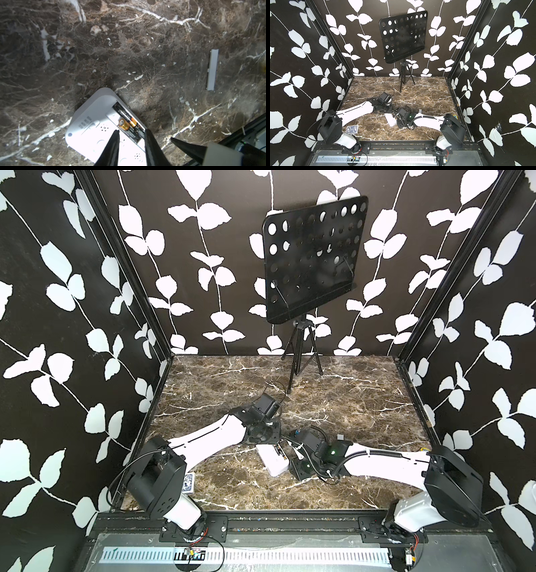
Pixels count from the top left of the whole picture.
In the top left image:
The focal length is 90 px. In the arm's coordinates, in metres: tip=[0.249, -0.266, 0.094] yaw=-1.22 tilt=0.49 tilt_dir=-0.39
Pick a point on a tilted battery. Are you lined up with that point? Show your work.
Tilted battery: at (124, 124)
Where the gripper would land: (122, 118)
Error right in the picture ≈ 0.002 m
Error up in the picture ≈ -0.008 m
Picture right, in the arm's axes = (cos(yaw), sin(yaw)) = (cos(-1.22), sin(-1.22)) = (0.344, -0.939)
Picture up, in the arm's axes = (-sin(yaw), cos(yaw)) = (0.939, 0.344)
Move = error right × picture right + error up × picture up = 0.002 × (0.344, -0.939) + (-0.008) × (0.939, 0.344) = (-0.007, -0.005) m
Goal = tip + move = (0.249, -0.266) + (-0.007, -0.005) = (0.242, -0.271) m
Length of the move = √((-0.007)² + (-0.005)²) = 0.009 m
Lined up (within 0.02 m)? 0.009 < 0.02, so yes
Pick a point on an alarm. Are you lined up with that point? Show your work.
Alarm: at (86, 129)
Where the gripper would land: (122, 118)
Error right in the picture ≈ -0.043 m
Error up in the picture ≈ -0.005 m
Picture right, in the arm's axes = (cos(yaw), sin(yaw)) = (cos(-1.22), sin(-1.22)) = (0.344, -0.939)
Picture up, in the arm's axes = (-sin(yaw), cos(yaw)) = (0.939, 0.344)
Move = error right × picture right + error up × picture up = -0.043 × (0.344, -0.939) + (-0.005) × (0.939, 0.344) = (-0.019, 0.039) m
Goal = tip + move = (0.249, -0.266) + (-0.019, 0.039) = (0.230, -0.227) m
Length of the move = √((-0.019)² + 0.039²) = 0.043 m
Lined up (within 0.02 m)? 0.043 ≥ 0.02, so no
